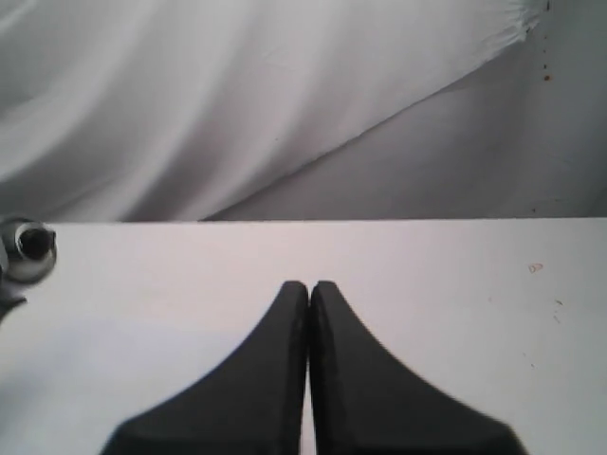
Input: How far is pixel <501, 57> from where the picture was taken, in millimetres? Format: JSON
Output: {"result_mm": 802}
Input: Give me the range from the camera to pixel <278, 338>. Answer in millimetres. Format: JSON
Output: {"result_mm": 85}
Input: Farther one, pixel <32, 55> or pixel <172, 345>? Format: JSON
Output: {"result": "pixel <32, 55>"}
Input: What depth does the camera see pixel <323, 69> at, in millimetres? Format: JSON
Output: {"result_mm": 891}
